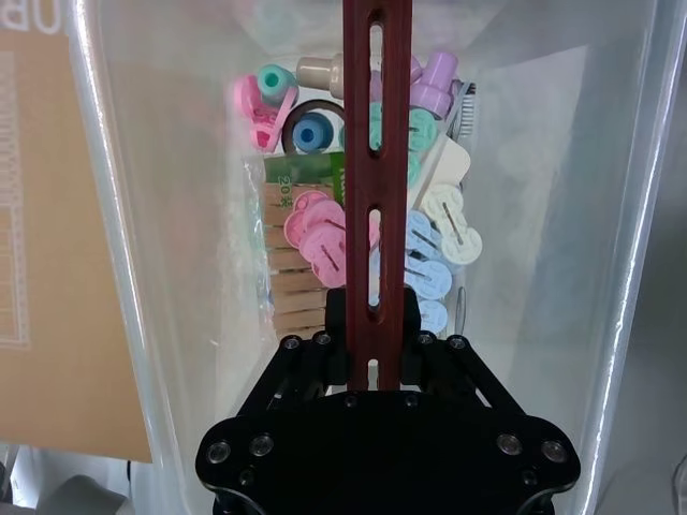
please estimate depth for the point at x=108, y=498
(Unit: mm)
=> about 559 millimetres
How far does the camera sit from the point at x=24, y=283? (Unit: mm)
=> about 475 millimetres
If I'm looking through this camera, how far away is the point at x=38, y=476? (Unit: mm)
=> about 657 millimetres
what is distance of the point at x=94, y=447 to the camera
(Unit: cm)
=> about 51.9 centimetres
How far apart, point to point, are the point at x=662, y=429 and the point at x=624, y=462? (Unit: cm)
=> about 12.3 centimetres
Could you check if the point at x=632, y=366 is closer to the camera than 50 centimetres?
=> no
